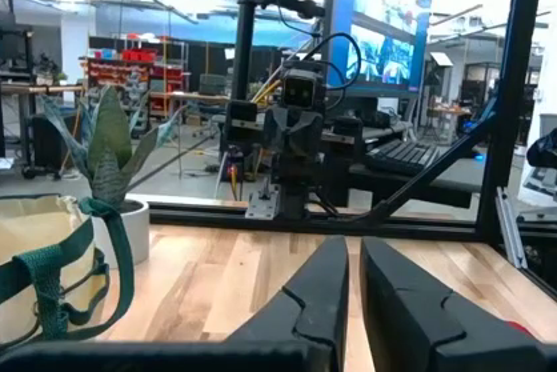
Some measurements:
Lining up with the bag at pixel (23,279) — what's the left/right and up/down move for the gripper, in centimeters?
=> Left 16.6 cm, then down 7.2 cm.
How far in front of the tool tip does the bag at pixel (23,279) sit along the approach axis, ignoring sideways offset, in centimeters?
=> 9.8 cm.
